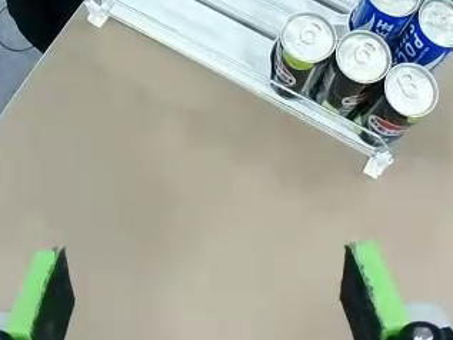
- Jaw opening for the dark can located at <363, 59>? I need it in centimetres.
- 4.6 centimeters
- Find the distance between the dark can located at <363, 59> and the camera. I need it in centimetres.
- 44.3 centimeters
